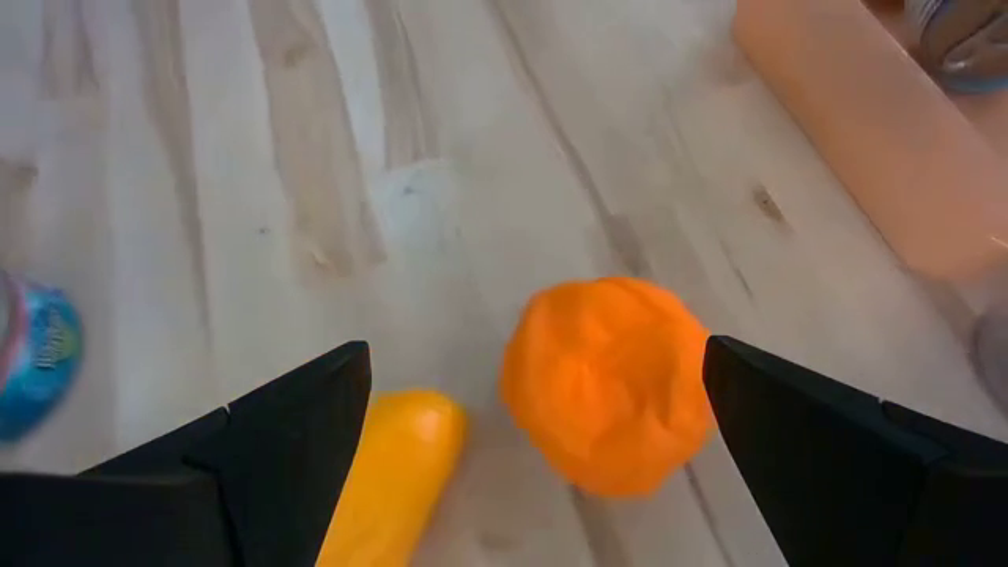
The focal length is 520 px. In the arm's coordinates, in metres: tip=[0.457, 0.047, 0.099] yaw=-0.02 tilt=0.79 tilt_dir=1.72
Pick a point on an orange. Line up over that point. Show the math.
Orange: at (604, 394)
Spot straight below the gripper: (563, 409)
Offset right in the image ≈ 0.013 m
Offset up in the image ≈ 0.003 m
Image right, in the arm's axes = (cos(yaw), sin(yaw)) = (cos(-0.02), sin(-0.02)) = (1.000, -0.020)
Image up, in the arm's axes = (-sin(yaw), cos(yaw)) = (0.020, 1.000)
Move = offset right * image right + offset up * image up = 0.013 * (1.000, -0.020) + 0.003 * (0.020, 1.000) = (0.013, 0.003) m
New position = tip + move = (0.457, 0.047) + (0.013, 0.003) = (0.470, 0.050) m
Distance to move = sqrt(0.013^2 + 0.003^2) = 0.013 m
Lined up to begin with (within 0.02 m)? 0.013 < 0.02, so yes
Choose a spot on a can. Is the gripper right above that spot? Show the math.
Can: at (40, 320)
Spot straight below the gripper: (563, 409)
Offset right in the image ≈ -0.223 m
Offset up in the image ≈ 0.044 m
Image right, in the arm's axes = (cos(yaw), sin(yaw)) = (cos(-0.02), sin(-0.02)) = (1.000, -0.020)
Image up, in the arm's axes = (-sin(yaw), cos(yaw)) = (0.020, 1.000)
Move = offset right * image right + offset up * image up = -0.223 * (1.000, -0.020) + 0.044 * (0.020, 1.000) = (-0.222, 0.048) m
New position = tip + move = (0.457, 0.047) + (-0.222, 0.048) = (0.235, 0.095) m
Distance to move = sqrt((-0.222)^2 + 0.048^2) = 0.227 m
Lined up (within 0.02 m)? 0.227 >= 0.02, so no
